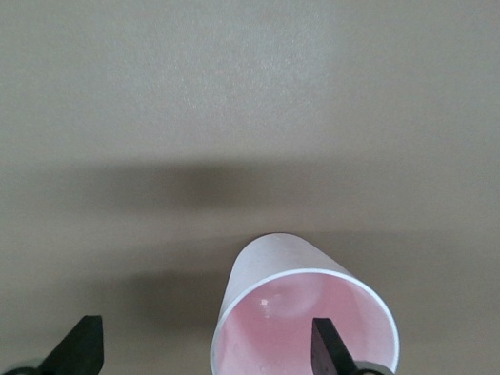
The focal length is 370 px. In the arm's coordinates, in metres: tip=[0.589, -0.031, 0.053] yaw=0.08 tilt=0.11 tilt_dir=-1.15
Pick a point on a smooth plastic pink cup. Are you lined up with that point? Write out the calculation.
Smooth plastic pink cup: pixel (284, 284)
Going straight down, the gripper lands at: (210, 269)
Error right in the image ≈ 0.045 m
Error up in the image ≈ -0.011 m
Image right, in the arm's axes = (cos(yaw), sin(yaw)) = (cos(0.08), sin(0.08)) = (0.997, 0.080)
Image up, in the arm's axes = (-sin(yaw), cos(yaw)) = (-0.080, 0.997)
Move = error right * image right + error up * image up = 0.045 * (0.997, 0.080) + (-0.011) * (-0.080, 0.997) = (0.046, -0.007) m
Goal = tip + move = (0.589, -0.031) + (0.046, -0.007) = (0.635, -0.038) m
Length of the move = sqrt(0.046^2 + (-0.007)^2) = 0.047 m
Lined up (within 0.02 m)? 0.047 >= 0.02, so no
